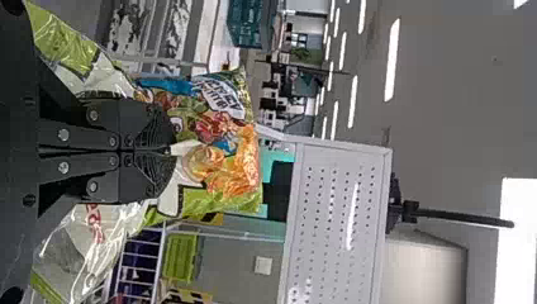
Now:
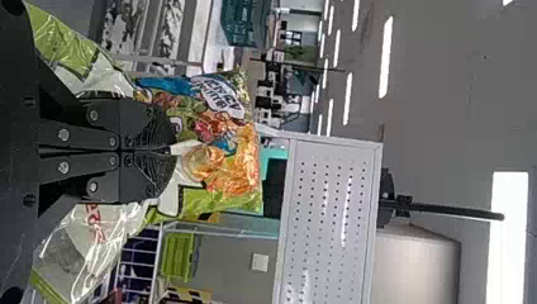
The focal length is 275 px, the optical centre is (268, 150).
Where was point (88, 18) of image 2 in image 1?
[94, 18]
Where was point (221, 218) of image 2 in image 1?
[224, 220]
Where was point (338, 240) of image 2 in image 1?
[346, 246]
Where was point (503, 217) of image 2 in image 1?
[513, 224]
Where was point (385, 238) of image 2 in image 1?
[390, 244]
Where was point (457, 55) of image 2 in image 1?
[466, 58]
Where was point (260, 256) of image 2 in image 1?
[263, 259]
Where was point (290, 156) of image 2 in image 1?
[297, 161]
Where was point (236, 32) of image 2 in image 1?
[241, 33]
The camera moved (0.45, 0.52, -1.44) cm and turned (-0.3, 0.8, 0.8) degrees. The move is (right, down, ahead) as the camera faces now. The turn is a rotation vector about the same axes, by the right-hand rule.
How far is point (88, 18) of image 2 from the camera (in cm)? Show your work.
Match in image 1: (94, 18)
Lens distortion: small
Without the rotation = (94, 18) rotated by (0.3, -0.8, -0.8) degrees = (86, 18)
Disparity in x = 86 - 88 = -2 px, too small to triangulate
Estimated depth ≈ 163.1 cm
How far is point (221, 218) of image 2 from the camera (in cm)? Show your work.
Match in image 1: (224, 220)
Lens distortion: small
Without the rotation = (224, 220) rotated by (0.3, -0.8, -0.8) degrees = (221, 219)
Disparity in y = 219 - 218 = 1 px, too small to triangulate
Estimated depth ≈ 222.2 cm
